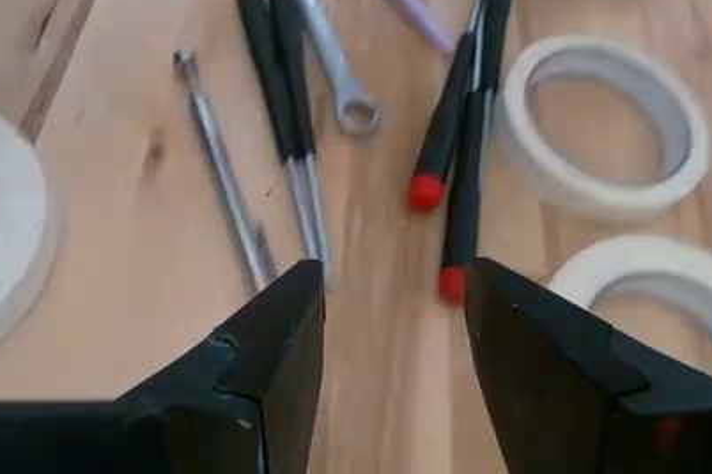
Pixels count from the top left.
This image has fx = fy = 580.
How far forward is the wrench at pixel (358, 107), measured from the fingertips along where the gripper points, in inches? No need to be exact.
7 in or so.
